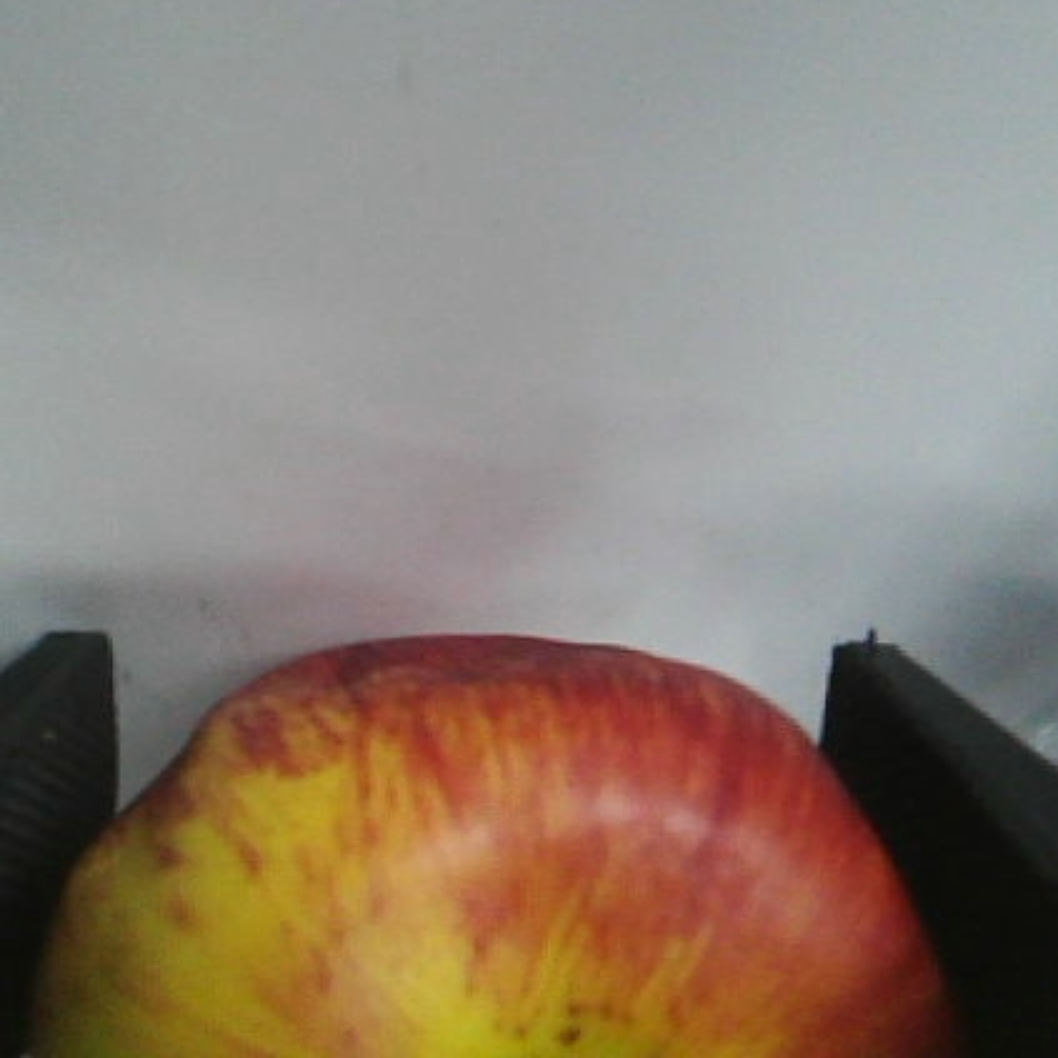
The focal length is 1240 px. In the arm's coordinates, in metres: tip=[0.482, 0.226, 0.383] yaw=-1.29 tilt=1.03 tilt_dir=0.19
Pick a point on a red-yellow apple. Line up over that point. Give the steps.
Red-yellow apple: at (496, 869)
Going straight down, the gripper lands at: (477, 734)
Offset right in the picture ≈ -0.003 m
Offset up in the picture ≈ -0.022 m
Picture right, in the arm's axes = (cos(yaw), sin(yaw)) = (cos(-1.29), sin(-1.29)) = (0.277, -0.961)
Picture up, in the arm's axes = (-sin(yaw), cos(yaw)) = (0.961, 0.277)
Move = offset right × picture right + offset up × picture up = -0.003 × (0.277, -0.961) + (-0.022) × (0.961, 0.277) = (-0.022, -0.003) m
Goal = tip + move = (0.482, 0.226) + (-0.022, -0.003) = (0.460, 0.223) m
Length of the move = √((-0.022)² + (-0.003)²) = 0.022 m
Lined up to begin with (within 0.02 m)? 0.022 ≥ 0.02, so no
